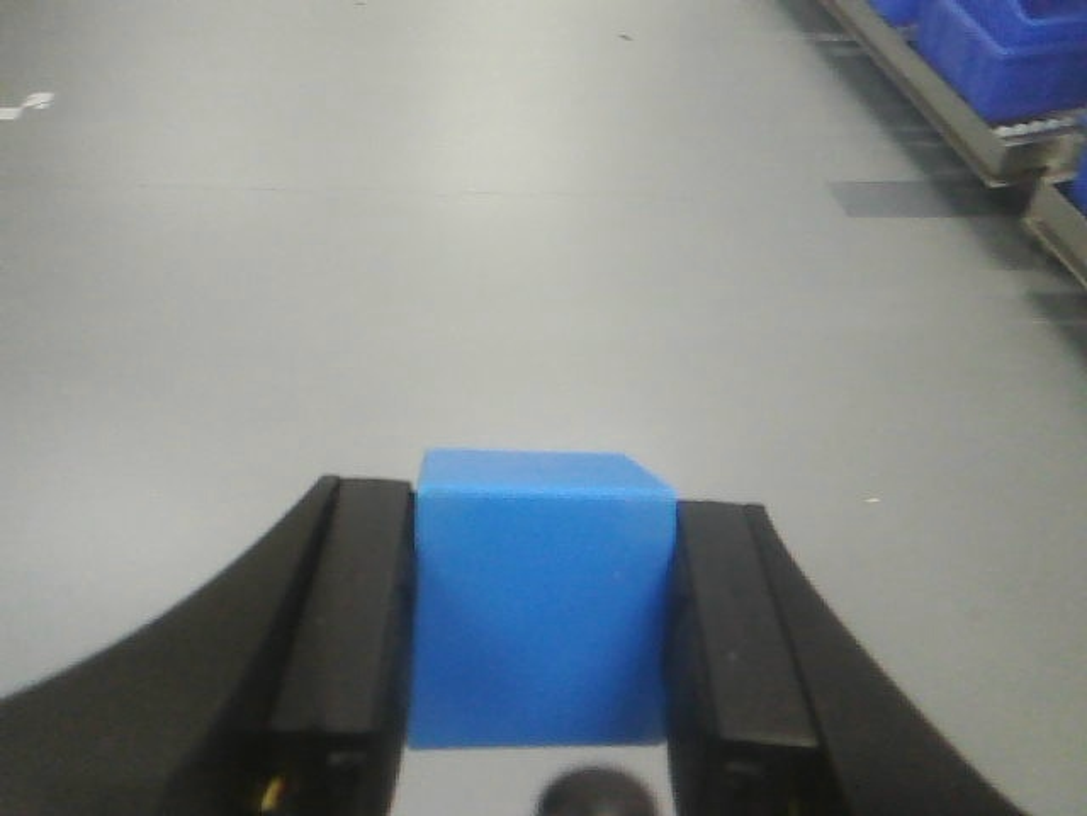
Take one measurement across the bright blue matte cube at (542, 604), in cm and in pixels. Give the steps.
Real span ≈ 4.1 cm
Opposite edges: (538, 745), (548, 453)
Span in the image = √((548 - 538)² + (745 - 453)²) = 292 px
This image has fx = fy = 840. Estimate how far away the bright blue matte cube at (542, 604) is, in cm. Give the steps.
Distance from the camera = focal length × real span / span in the image = 840 × 4.1 / 292 = 11.8 cm
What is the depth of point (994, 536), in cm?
128.4
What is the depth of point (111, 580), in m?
1.118
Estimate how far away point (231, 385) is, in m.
1.409
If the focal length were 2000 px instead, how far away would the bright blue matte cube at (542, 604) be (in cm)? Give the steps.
Distance from the camera = focal length × real span / span in the image = 2000 × 4.1 / 292 = 28.1 cm
